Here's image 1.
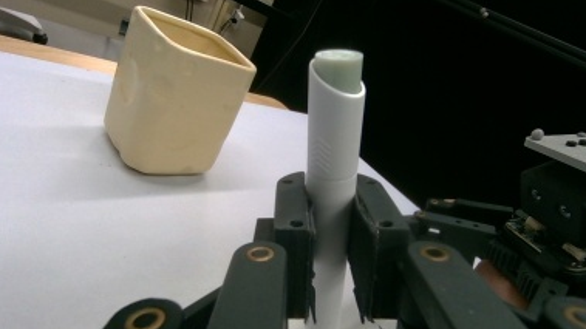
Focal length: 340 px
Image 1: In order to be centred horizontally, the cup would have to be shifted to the right.
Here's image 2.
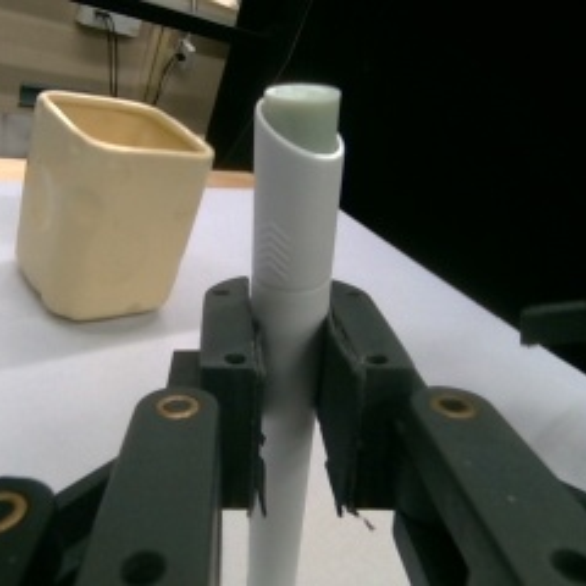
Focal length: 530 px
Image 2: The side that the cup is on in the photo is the left.
